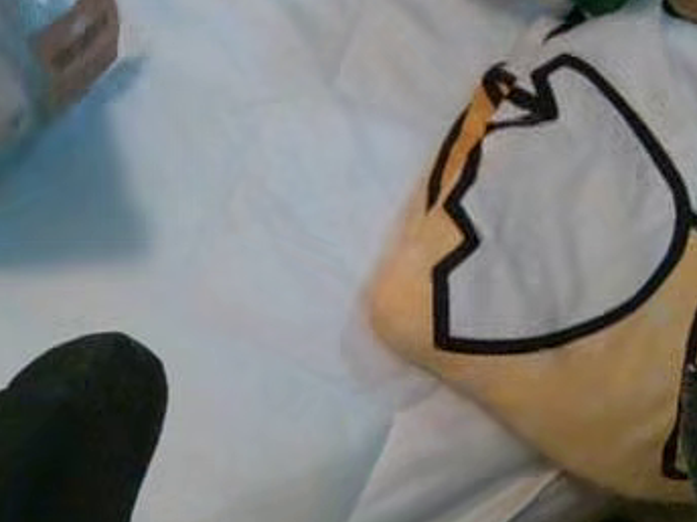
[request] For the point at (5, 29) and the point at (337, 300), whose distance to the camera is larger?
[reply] The point at (337, 300)
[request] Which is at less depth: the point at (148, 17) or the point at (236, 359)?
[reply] The point at (236, 359)
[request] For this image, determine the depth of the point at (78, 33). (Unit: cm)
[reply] About 32.0 centimetres
